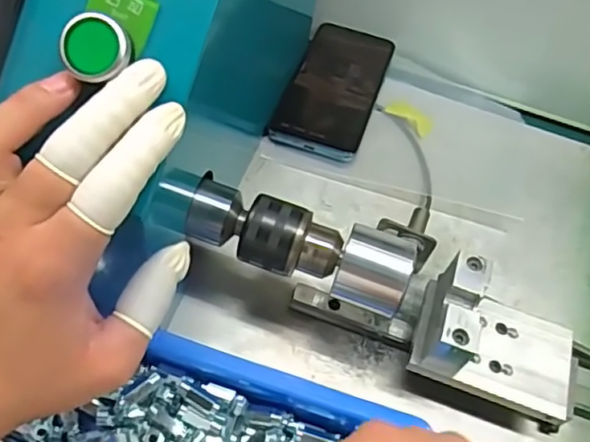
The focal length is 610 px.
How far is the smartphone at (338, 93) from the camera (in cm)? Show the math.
Edges: (353, 29), (307, 151)
Actual span across the view ~ 10.9 cm
Span in pixels = sqrt((353 - 307)**2 + (151 - 29)**2) = 130 px
Depth = focal length * actual span / span in pixels = 610 * 10.9 / 130 = 51.1 cm
